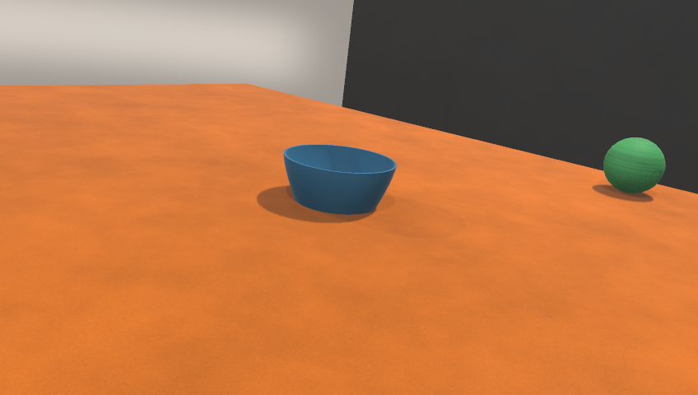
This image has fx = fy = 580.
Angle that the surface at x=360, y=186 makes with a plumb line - 15 deg
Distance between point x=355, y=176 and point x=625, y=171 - 23.6 cm
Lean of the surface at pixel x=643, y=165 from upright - 12 deg
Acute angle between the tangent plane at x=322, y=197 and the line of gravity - 20 deg
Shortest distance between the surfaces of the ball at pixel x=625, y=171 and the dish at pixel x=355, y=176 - 19.4 cm
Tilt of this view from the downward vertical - 73 deg
